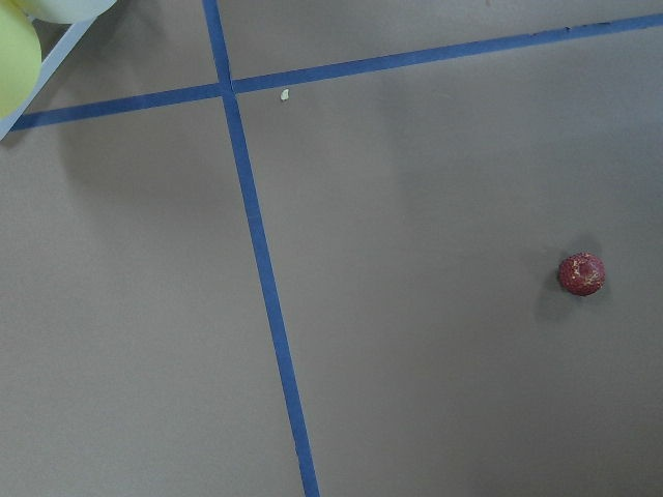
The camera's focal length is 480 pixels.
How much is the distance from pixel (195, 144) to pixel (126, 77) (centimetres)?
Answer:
6.5 centimeters.
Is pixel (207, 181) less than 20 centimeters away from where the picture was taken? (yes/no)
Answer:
No.
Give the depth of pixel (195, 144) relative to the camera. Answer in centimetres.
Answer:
33.5 centimeters.
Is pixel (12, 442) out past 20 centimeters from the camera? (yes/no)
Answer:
Yes.
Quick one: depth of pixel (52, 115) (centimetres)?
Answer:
32.5 centimeters.
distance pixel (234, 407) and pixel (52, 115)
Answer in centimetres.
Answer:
23.4 centimeters.
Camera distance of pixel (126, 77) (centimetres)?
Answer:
33.2 centimeters.
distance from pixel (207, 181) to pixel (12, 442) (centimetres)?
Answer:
21.3 centimeters.
